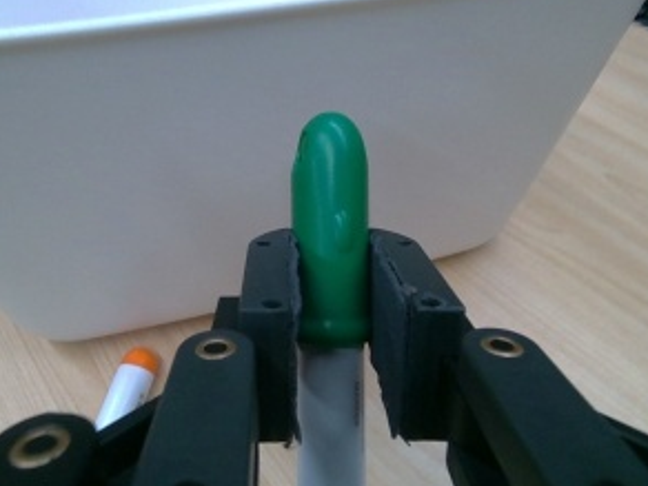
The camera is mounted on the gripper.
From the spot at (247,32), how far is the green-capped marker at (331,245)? 2.1 inches
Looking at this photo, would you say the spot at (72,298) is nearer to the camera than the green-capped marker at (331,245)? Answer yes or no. no
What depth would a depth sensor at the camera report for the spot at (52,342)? 8.2 inches
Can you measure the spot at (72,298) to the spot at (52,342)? 2.0 inches
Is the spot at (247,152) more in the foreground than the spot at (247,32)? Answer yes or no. no
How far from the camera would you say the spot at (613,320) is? 9.2 inches
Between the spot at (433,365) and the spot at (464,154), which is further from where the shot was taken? the spot at (464,154)
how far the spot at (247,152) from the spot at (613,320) 7.6 inches
